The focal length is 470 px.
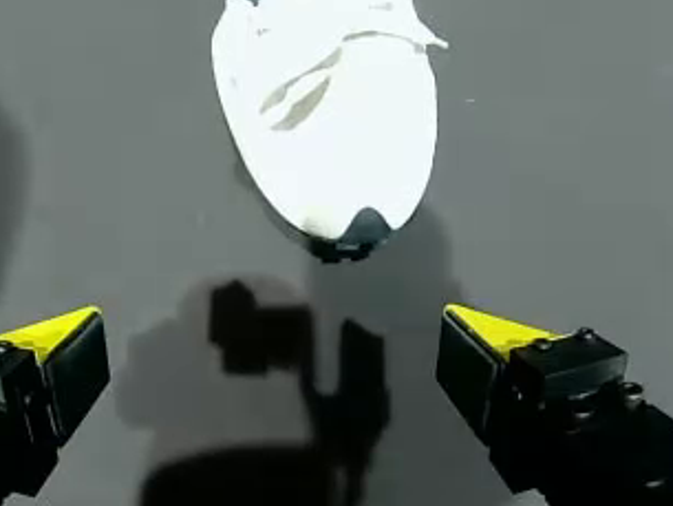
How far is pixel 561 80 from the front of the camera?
0.861 ft

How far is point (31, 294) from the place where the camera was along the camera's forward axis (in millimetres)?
226

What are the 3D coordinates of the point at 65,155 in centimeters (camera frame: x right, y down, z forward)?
(-15.7, -5.1, 23.4)

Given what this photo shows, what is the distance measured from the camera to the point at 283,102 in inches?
7.43

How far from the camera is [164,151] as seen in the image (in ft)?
0.786

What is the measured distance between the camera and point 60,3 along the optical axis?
24.0 centimetres

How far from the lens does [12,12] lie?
23.7cm

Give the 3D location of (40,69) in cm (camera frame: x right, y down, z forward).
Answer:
(-18.7, -10.9, 23.6)

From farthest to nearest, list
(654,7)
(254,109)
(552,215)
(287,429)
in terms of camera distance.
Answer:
(654,7) → (552,215) → (287,429) → (254,109)

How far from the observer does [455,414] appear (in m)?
0.241

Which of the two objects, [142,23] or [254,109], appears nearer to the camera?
[254,109]

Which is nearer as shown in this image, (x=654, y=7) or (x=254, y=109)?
(x=254, y=109)

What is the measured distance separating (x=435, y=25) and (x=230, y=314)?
0.207m

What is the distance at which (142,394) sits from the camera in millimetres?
228

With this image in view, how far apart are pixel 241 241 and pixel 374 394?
0.106 metres

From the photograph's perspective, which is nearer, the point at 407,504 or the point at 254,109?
the point at 254,109

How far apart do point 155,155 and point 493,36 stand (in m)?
0.218

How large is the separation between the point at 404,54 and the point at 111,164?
168mm

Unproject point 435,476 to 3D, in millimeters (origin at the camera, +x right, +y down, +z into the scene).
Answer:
(58, 126, 237)

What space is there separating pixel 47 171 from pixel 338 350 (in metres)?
0.193

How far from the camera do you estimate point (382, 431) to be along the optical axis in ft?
0.779

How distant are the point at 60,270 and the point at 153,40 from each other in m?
0.148

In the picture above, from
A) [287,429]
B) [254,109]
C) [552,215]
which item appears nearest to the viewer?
[254,109]
